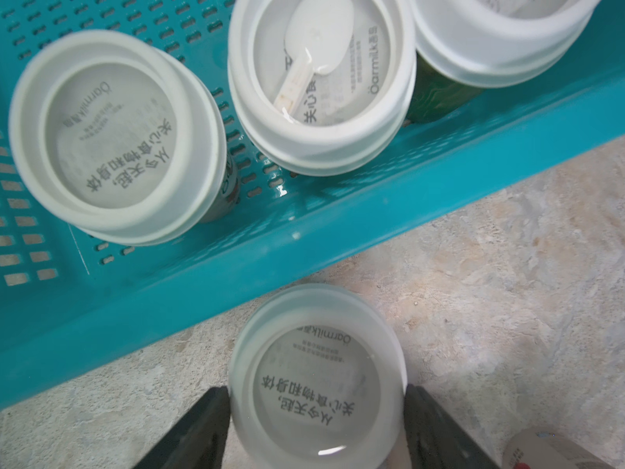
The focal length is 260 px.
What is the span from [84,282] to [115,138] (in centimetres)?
12.1

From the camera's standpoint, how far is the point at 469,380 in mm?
161

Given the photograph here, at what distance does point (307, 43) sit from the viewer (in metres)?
0.092

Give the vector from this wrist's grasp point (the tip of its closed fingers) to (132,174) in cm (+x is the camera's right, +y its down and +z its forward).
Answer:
(-6.7, -7.4, 0.3)

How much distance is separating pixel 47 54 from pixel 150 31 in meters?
0.108

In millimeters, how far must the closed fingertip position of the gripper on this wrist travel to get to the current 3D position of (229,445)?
122

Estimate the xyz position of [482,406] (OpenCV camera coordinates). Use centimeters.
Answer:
(10.8, 10.2, 16.1)

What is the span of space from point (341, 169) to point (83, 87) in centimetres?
9.3

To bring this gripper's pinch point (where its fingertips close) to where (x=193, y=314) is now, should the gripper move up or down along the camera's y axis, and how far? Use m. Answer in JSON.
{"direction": "up", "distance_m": 0.029}

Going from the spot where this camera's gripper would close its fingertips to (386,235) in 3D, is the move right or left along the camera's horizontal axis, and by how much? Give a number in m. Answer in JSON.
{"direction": "right", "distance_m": 0.021}

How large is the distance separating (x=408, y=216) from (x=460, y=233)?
10.2 centimetres

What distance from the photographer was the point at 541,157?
7.9 centimetres

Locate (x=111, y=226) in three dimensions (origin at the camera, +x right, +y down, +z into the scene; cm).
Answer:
(-6.7, -0.3, 8.9)

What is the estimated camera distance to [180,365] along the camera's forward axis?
0.171m

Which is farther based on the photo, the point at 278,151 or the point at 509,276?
the point at 509,276

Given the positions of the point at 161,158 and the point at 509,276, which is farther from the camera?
the point at 509,276

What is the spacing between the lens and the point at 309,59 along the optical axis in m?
0.093

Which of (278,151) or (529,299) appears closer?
(278,151)

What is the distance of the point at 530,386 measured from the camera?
0.159 meters

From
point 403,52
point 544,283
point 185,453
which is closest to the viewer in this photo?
point 185,453

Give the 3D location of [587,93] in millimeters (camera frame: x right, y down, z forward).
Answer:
(83, -40, 78)

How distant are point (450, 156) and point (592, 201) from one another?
151 millimetres

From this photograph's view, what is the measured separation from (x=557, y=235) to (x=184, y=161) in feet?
0.682

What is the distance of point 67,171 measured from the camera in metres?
0.095

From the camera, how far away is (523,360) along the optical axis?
159 millimetres

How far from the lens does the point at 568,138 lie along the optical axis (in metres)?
0.078

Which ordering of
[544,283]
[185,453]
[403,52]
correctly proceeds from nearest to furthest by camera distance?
1. [185,453]
2. [403,52]
3. [544,283]
